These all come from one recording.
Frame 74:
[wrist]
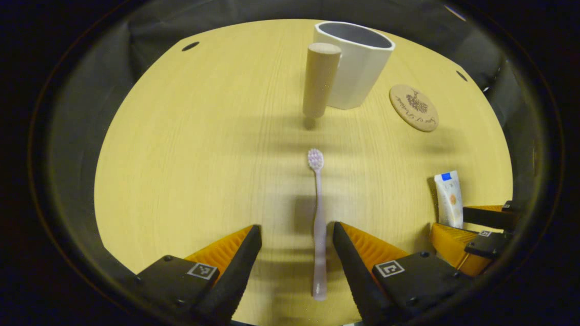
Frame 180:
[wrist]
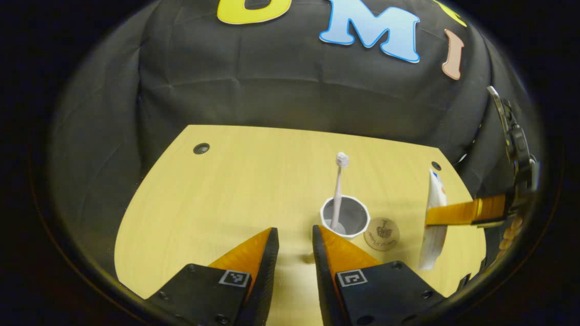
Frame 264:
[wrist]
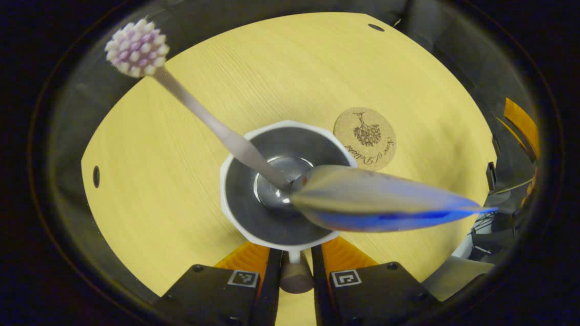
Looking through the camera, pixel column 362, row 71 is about 19.5 cm away.
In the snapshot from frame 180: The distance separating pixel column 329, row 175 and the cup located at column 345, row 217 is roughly 17.9 cm.
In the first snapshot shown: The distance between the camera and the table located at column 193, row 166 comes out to 16.8 cm.
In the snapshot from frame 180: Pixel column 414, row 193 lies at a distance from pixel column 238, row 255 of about 53.7 cm.
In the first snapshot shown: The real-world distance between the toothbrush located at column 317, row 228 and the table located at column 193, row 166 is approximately 15.6 cm.
